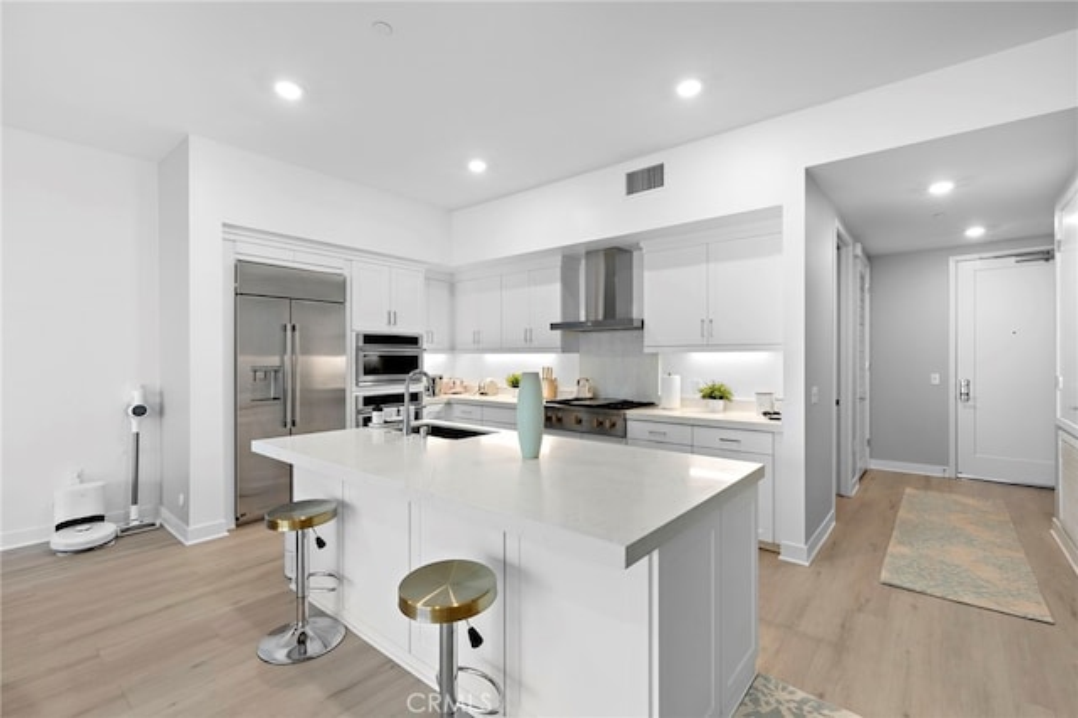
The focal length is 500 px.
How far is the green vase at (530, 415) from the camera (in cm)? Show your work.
Opposite edges: (530, 371), (530, 459)
Physical size ≈ 36.5 cm
Size in pixels = 459 − 371 = 88 px
Depth = focal length × physical size ÷ size in pixels = 500 × 36.5 ÷ 88 = 207.4 cm
